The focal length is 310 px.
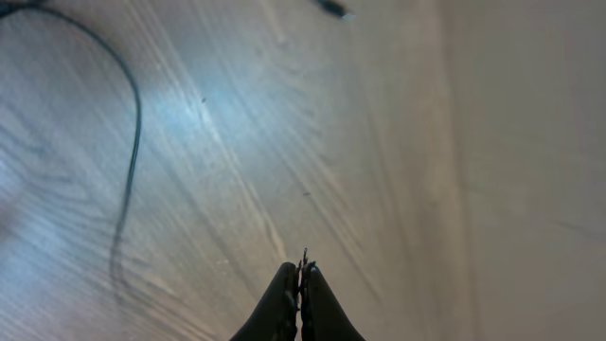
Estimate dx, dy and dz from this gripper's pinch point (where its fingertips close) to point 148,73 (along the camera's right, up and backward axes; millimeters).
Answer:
(-163, 137, -227)

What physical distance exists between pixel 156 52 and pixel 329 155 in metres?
0.257

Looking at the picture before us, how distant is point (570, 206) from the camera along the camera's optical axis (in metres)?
0.457

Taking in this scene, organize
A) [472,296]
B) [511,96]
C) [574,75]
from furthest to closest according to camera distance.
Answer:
1. [472,296]
2. [511,96]
3. [574,75]

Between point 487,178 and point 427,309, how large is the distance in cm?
36.8

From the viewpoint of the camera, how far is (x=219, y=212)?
1.354 feet

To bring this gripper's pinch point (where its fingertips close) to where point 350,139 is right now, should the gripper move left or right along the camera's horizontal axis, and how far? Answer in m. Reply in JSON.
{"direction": "right", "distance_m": 0.072}

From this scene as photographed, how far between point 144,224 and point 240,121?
0.566 ft

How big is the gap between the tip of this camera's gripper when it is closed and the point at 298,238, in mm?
399

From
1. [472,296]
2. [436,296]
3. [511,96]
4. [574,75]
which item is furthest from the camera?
[472,296]

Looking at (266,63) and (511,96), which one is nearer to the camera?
(266,63)

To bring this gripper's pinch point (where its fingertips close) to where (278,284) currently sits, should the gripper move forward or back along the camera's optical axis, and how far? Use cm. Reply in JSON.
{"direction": "back", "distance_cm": 1.9}

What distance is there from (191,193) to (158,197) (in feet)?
0.126

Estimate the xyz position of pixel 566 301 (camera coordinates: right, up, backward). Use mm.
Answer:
(484, -240, -561)

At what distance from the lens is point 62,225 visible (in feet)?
1.103

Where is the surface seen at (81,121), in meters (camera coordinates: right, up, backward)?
(-0.227, 0.051, -0.311)

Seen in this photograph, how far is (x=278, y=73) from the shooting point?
384 mm

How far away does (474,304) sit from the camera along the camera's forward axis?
0.843 meters

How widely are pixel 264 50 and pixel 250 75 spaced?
0.110 feet

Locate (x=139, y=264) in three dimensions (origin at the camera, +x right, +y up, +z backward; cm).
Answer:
(-20.9, -11.9, -39.0)

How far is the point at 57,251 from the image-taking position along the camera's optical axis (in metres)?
0.342

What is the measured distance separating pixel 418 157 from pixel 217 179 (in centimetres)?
35.1

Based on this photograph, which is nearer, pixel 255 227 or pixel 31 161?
pixel 31 161

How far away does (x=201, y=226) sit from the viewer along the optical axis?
0.409 m

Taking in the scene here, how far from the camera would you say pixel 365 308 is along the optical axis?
629mm

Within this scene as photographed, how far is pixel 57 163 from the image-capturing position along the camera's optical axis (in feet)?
1.030

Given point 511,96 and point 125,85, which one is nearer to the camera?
point 125,85
